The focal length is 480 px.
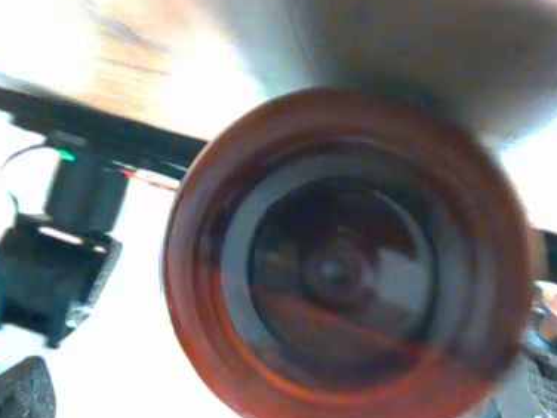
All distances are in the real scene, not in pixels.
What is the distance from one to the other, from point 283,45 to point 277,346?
0.165 feet

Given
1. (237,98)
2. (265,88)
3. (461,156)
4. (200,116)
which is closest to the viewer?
(461,156)

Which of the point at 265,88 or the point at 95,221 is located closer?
the point at 265,88

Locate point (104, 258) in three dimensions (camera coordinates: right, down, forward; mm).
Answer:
(-149, 43, 406)

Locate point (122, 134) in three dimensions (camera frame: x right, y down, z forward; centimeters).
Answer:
(-11.9, -5.7, 36.4)

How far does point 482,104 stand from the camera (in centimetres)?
7.6

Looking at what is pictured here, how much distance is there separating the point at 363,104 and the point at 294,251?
0.027 metres

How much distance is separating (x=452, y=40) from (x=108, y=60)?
0.104 metres

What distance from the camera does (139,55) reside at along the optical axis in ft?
0.377

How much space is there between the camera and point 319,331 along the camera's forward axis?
83mm

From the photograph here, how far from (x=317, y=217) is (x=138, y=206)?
1.183ft

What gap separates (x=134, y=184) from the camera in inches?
16.04

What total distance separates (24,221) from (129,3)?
1.228 ft

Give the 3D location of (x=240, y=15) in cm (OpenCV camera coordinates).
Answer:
(-0.6, -2.8, 7.1)

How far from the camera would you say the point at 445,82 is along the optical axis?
0.073 m

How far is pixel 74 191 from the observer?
398mm

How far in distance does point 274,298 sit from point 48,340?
361 mm

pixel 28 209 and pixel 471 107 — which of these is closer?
pixel 471 107

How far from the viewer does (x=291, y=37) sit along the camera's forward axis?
0.242ft

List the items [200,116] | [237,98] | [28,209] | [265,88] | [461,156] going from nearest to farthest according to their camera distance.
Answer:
1. [461,156]
2. [265,88]
3. [237,98]
4. [200,116]
5. [28,209]

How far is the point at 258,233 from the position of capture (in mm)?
84

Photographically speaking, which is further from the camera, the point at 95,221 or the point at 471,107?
the point at 95,221

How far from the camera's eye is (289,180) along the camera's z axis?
0.083 m
